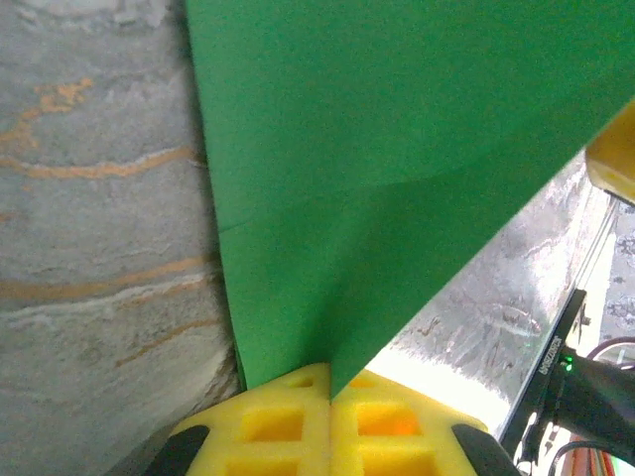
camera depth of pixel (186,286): 7 cm
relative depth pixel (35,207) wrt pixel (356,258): -3 cm
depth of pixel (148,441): 7 cm
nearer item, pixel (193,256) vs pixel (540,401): pixel (193,256)
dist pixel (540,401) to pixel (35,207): 35 cm
